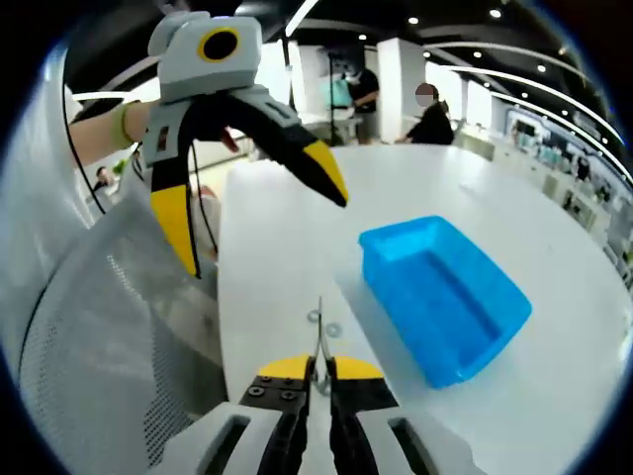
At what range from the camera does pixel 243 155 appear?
11.637 ft

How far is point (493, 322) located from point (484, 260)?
68 mm

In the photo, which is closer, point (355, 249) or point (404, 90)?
point (355, 249)

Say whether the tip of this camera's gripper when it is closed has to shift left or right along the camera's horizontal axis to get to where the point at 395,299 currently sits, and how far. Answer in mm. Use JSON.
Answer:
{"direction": "right", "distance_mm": 63}

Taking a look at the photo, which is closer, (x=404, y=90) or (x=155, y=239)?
(x=155, y=239)

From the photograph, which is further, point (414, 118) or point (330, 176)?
point (414, 118)

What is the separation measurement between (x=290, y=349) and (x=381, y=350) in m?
0.083

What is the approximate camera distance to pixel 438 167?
1.797ft

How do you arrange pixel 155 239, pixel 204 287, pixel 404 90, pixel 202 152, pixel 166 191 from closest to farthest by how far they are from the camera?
pixel 166 191 < pixel 155 239 < pixel 204 287 < pixel 404 90 < pixel 202 152

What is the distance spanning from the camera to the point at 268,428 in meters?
0.043

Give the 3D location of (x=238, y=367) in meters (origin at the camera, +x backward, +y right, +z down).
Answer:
(-0.162, -0.074, 0.105)

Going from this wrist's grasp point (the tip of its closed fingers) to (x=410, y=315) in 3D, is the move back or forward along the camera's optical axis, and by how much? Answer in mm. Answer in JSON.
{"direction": "forward", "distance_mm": 28}

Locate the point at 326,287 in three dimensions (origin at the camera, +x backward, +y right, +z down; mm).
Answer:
(-232, 9, 38)

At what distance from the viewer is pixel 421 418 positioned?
0.147 ft

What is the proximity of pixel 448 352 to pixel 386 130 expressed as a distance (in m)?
4.231

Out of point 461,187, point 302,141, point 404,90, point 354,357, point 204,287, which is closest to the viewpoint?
point 302,141

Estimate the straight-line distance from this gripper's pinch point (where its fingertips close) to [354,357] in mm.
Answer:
58

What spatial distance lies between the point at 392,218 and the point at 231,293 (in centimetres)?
26.7

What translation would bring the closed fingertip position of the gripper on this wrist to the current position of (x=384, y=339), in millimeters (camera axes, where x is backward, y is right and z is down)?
(-51, 56, 19)

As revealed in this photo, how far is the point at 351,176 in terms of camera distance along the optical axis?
48.3 centimetres

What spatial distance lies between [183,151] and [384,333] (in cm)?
21.4

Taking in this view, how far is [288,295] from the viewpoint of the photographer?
226 millimetres

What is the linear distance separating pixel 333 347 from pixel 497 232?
362 millimetres

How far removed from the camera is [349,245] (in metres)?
0.282

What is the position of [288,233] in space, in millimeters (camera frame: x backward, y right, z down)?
(-316, -47, -30)

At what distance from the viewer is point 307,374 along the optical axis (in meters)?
0.080

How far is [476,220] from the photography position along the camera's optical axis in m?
0.318
